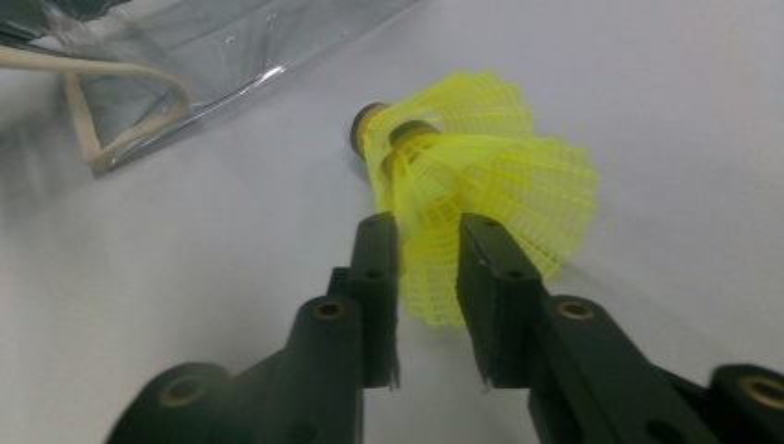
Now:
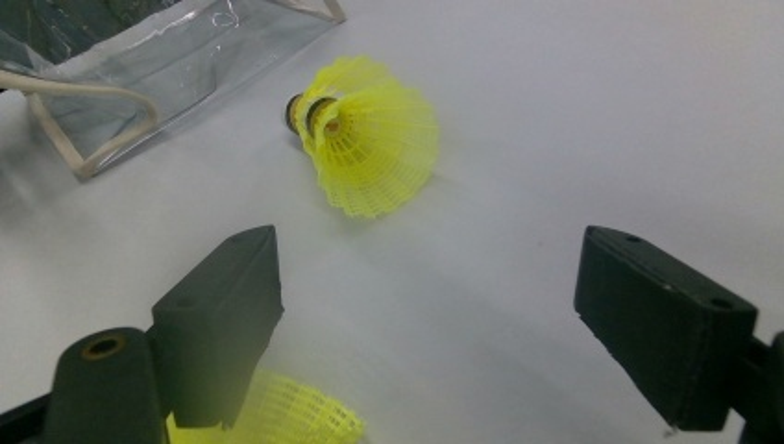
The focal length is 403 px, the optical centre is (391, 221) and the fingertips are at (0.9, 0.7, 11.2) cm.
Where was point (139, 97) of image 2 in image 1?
[168, 77]
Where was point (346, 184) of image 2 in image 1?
[431, 263]
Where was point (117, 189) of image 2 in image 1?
[132, 194]
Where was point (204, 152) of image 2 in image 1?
[242, 159]
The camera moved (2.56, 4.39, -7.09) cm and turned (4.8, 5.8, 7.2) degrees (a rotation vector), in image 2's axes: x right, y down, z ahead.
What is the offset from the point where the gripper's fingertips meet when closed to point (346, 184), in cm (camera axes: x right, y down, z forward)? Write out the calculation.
In image 1: (431, 263)
Lens distortion: small
Corrected for the turn = (431, 263) rotated by (-4.8, -5.8, -7.2) degrees = (397, 294)
Shift in y = 294 - 184 = 110 px
Pixels from centre = 294 - 221 = 73 px
Depth = (focal length × move down - pixels from centre × move ahead) / shift = (403 × 4.39 - 73 × (-7.09)) / 110 = (1769.17 - (-517.57)) / 110 = 2286.74 / 110 = 20.8 cm
Right of the camera = (x - centre x) × depth / focal length = (346 - 391) × 20.8 / 403 = -2.3 cm
Down from the camera = (y - centre y) × depth / focal length = (184 - 221) × 20.8 / 403 = -1.9 cm
Offset = (right, down, depth) - fingertips = (-2.3, -1.9, 20.8) - (0.9, 0.7, 11.2) = (-3.2, -2.6, 9.6) cm
Would closing now pinch that exact spot? no
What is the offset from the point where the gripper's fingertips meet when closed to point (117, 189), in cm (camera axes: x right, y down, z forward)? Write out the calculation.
In image 1: (132, 194)
Lens distortion: small
Corrected for the turn = (132, 194) rotated by (-4.8, -5.8, -7.2) degrees = (70, 265)
Shift in y = 265 - 189 = 76 px
Pixels from centre = 265 - 221 = 44 px
Depth = (focal length × move down - pixels from centre × move ahead) / shift = (403 × 4.39 - 44 × (-7.09)) / 76 = (1769.17 - (-311.96)) / 76 = 2081.13 / 76 = 27.4 cm
Right of the camera ≈ -18.8 cm
Down from the camera ≈ -2.2 cm
Offset = (right, down, depth) - fingertips = (-18.8, -2.2, 27.4) - (0.9, 0.7, 11.2) = (-19.7, -2.9, 16.2) cm
Would closing now pinch that exact spot? no
